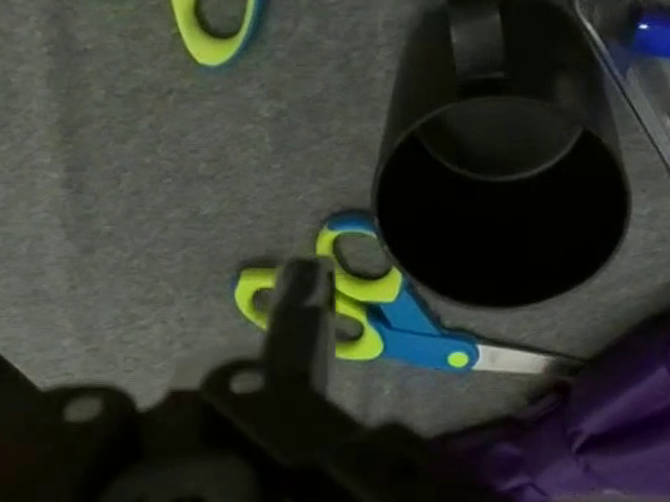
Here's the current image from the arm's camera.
distance from the black cup near <505, 129> to the point at <371, 115> is roughly 0.069 metres
The camera depth at the black cup near <505, 129> is 0.345 metres.
Of the point at <484, 407> and the point at <371, 115>, the more remote from the camera is the point at <484, 407>.
The point at <173, 51> and the point at <371, 413> are 0.222 metres apart.
Looking through the camera, the point at <435, 411> is about 0.493 metres away.
The distance of the point at <484, 407> from the point at <435, 411> is about 0.026 metres.
